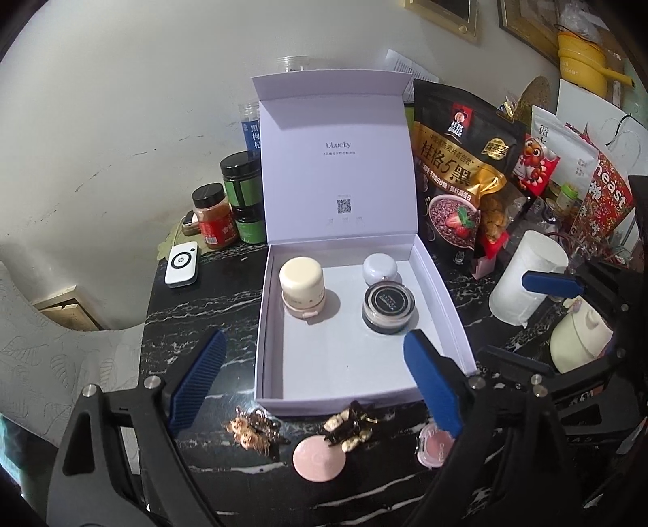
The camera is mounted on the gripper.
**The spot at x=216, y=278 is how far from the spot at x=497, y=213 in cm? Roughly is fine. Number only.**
47

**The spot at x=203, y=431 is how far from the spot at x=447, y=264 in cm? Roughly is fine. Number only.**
43

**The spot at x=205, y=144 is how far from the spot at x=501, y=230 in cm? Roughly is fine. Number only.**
55

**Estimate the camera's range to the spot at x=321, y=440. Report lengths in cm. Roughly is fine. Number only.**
20

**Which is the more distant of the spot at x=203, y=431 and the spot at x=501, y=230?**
spot at x=501, y=230

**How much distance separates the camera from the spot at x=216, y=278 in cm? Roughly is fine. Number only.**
39

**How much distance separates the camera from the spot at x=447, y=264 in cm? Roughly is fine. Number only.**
38

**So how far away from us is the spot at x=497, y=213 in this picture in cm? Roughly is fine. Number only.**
30

